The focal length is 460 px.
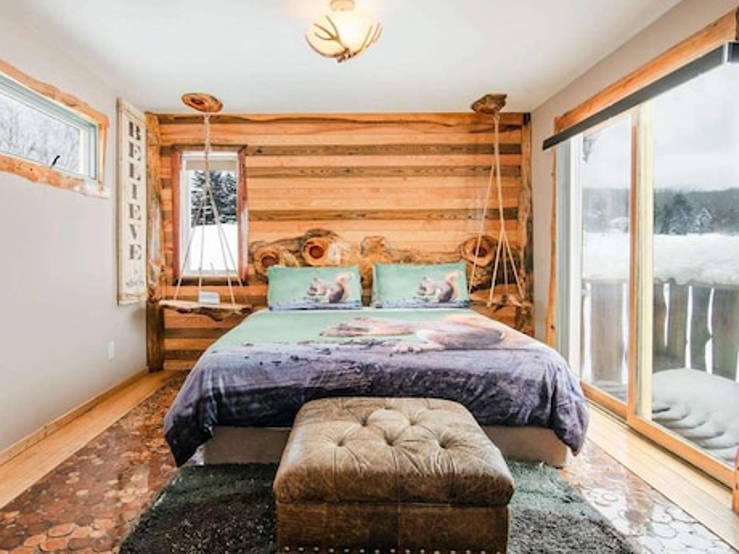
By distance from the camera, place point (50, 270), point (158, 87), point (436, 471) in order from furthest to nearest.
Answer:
point (158, 87), point (50, 270), point (436, 471)

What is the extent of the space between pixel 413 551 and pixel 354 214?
296 centimetres

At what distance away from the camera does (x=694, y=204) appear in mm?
2601

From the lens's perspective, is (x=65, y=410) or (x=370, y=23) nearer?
(x=370, y=23)

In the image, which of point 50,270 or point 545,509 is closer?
point 545,509

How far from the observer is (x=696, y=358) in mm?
2858

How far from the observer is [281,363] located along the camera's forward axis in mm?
2110

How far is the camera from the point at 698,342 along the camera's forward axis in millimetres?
2850

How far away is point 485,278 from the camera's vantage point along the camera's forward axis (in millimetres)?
4138

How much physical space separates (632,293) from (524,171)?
5.47 ft

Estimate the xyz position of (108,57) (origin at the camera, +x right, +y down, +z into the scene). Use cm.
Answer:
(-164, -138, 276)

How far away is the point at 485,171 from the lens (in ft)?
13.5

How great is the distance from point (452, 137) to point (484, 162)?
14.4 inches

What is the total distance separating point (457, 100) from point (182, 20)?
2.19 m

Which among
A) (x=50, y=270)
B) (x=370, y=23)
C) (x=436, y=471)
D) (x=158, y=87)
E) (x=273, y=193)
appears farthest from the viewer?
(x=273, y=193)

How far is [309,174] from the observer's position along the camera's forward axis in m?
3.99

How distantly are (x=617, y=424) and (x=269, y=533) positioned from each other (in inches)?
87.2

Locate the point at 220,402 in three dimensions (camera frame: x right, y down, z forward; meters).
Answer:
(-0.68, 0.57, 2.07)

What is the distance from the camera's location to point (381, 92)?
3.49 m

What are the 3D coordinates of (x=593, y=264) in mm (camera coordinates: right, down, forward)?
(1623, -98, 3435)

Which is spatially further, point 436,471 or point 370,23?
point 370,23

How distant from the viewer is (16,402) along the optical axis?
2.33 m

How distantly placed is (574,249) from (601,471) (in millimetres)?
1819
